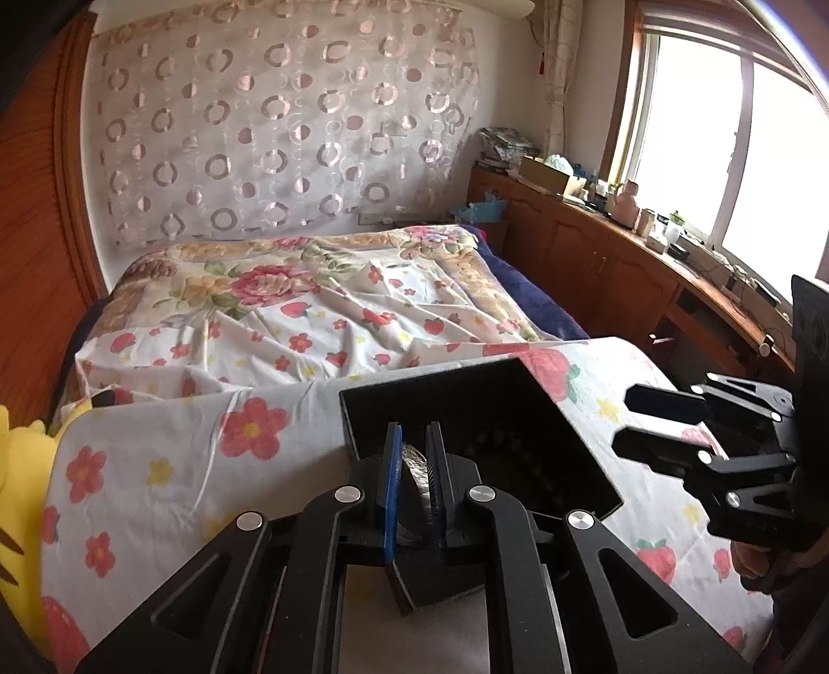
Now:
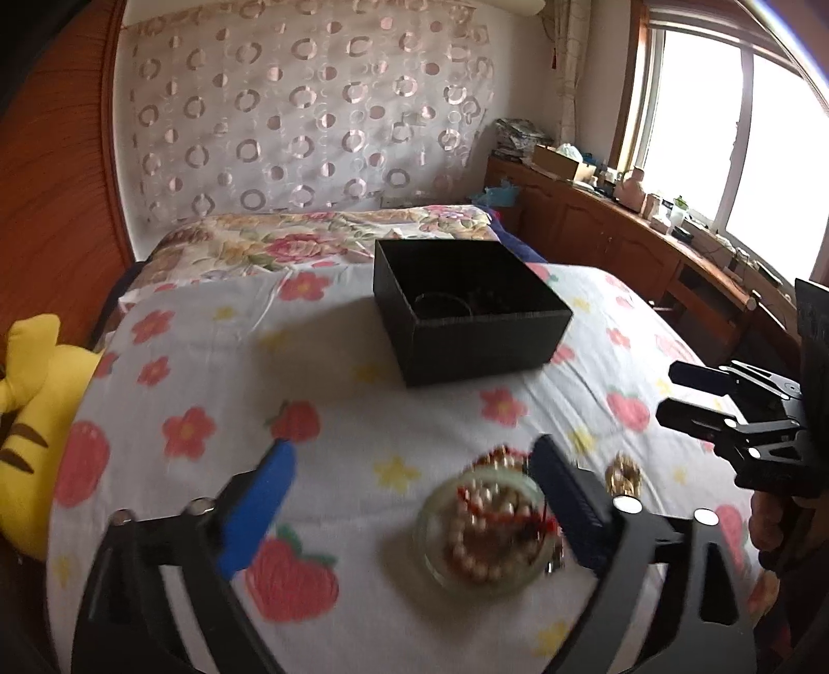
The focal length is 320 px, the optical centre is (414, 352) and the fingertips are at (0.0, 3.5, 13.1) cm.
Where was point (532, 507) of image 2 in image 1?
out of view
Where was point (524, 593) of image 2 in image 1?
out of view
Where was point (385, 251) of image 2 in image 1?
[348, 405]
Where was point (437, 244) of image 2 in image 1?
[422, 381]
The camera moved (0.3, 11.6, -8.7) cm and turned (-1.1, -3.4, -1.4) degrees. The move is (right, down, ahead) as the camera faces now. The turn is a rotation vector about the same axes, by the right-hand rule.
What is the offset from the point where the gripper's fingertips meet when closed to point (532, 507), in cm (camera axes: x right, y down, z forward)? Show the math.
Same point in image 1: out of view, so can't triangulate
Estimated depth ≈ 14.2 cm
Right of the camera ≈ 6.1 cm
Down from the camera ≈ 7.9 cm
Offset = (right, down, depth) - fingertips = (6.1, 7.9, 14.2) - (0.0, 3.5, 13.1) = (6.1, 4.4, 1.1) cm
Would closing now pinch that exact spot? no
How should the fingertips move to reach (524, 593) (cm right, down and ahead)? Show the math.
Same point in image 1: out of view, so can't triangulate
Estimated depth ≈ 12.5 cm
Right of the camera ≈ 5.8 cm
Down from the camera ≈ 12.6 cm
Offset = (right, down, depth) - fingertips = (5.8, 12.6, 12.5) - (0.0, 3.5, 13.1) = (5.8, 9.1, -0.6) cm
Would closing now pinch that exact spot? no
